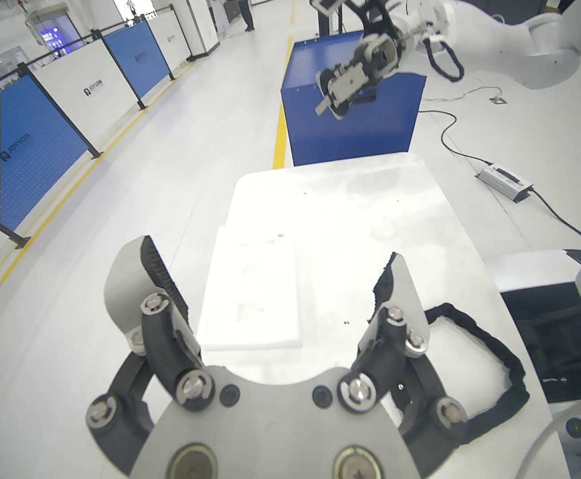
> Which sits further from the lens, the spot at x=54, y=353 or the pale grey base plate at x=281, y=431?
the spot at x=54, y=353
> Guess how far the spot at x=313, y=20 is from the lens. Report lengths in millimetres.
around 4809 millimetres
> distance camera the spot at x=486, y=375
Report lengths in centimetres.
around 31.3 centimetres
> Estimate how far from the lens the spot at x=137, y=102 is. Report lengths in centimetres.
around 353.2 centimetres
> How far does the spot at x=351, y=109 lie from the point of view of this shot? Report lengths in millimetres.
around 645 millimetres
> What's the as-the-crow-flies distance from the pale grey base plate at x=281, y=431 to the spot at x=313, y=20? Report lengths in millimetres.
around 7194 millimetres
